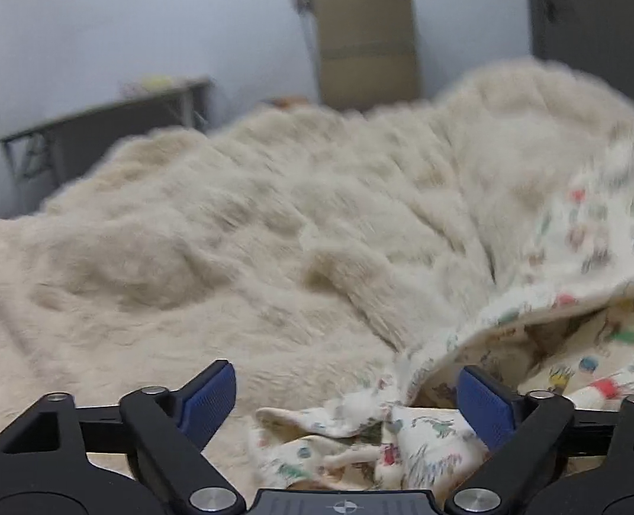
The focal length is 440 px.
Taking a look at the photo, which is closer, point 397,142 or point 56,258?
point 56,258

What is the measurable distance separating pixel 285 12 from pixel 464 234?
1.74 meters

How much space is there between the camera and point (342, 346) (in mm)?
353

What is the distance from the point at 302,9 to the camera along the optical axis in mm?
1802

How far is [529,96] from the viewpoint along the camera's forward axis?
2.341ft

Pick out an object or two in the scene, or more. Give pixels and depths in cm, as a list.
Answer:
- fluffy blanket [182, 260]: 48.1 cm

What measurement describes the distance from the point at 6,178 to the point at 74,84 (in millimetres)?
619

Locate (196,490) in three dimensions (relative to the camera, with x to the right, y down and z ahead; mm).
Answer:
(-20, 37, 63)

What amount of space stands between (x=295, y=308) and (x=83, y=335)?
0.755ft

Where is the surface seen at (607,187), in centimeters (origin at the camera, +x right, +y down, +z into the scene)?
(18.4, -4.6, 23.9)

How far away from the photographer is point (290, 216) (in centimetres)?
55.8

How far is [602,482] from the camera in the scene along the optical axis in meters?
0.06

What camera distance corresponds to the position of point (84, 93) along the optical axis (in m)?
1.92

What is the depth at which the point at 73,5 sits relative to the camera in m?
1.73

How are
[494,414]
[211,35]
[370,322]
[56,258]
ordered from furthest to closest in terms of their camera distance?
[211,35] > [56,258] > [370,322] > [494,414]

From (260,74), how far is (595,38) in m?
1.72

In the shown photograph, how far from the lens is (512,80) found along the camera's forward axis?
74.8 centimetres

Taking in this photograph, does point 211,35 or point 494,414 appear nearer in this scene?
point 494,414
